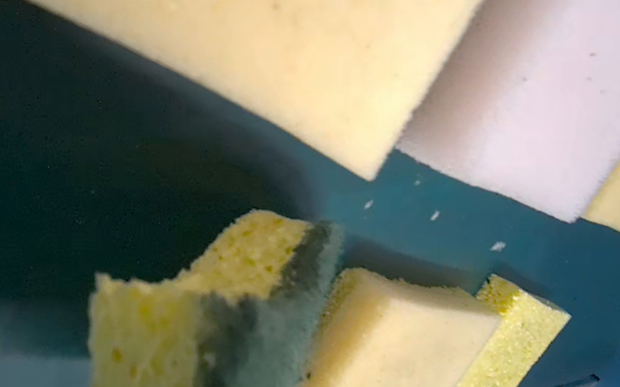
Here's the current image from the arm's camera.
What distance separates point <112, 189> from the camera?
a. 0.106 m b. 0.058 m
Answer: a
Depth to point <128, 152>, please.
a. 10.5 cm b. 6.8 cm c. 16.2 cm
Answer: a
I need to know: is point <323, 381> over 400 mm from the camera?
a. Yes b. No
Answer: b
